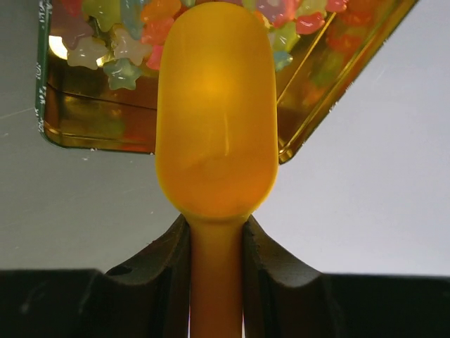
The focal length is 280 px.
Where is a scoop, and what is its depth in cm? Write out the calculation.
Pixel: (216, 153)
Endpoints: (156, 170), (276, 170)
Span in pixels = 276 - 156 = 120 px
Physical span ≈ 5.7 cm
Depth = focal length * physical span / span in pixels = 280 * 5.7 / 120 = 13.3 cm
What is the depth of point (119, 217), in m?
0.39
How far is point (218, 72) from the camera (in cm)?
12.3
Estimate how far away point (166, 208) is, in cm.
46.5
